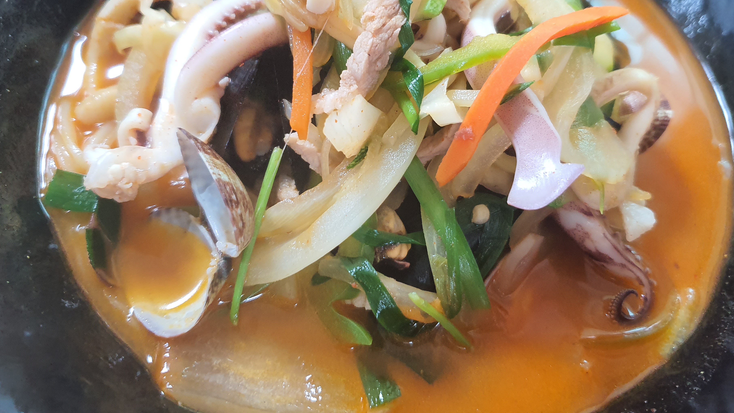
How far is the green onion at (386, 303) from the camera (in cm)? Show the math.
Opposite edges: (342, 257), (413, 337)
True span ≈ 2.5 cm
Span in pixels = √((413 − 342)² + (337 − 257)²) = 107 px
Focal length ≈ 610 px
Depth = focal length × true span ÷ span in pixels = 610 × 2.5 ÷ 107 = 14.3 cm
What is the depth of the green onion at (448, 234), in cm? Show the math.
Opposite edges: (413, 158), (459, 310)
True span ≈ 3.7 cm
Span in pixels = √((459 − 413)² + (310 − 158)²) = 159 px
Depth = focal length × true span ÷ span in pixels = 610 × 3.7 ÷ 159 = 14.2 cm
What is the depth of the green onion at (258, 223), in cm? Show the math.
Opposite edges: (278, 146), (231, 321)
True span ≈ 4.2 cm
Span in pixels = √((278 − 231)² + (321 − 146)²) = 181 px
Depth = focal length × true span ÷ span in pixels = 610 × 4.2 ÷ 181 = 14.2 cm
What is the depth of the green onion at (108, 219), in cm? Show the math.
Opposite edges: (58, 169), (114, 243)
True span ≈ 2.3 cm
Span in pixels = √((114 − 58)² + (243 − 169)²) = 93 px
Depth = focal length × true span ÷ span in pixels = 610 × 2.3 ÷ 93 = 15.1 cm
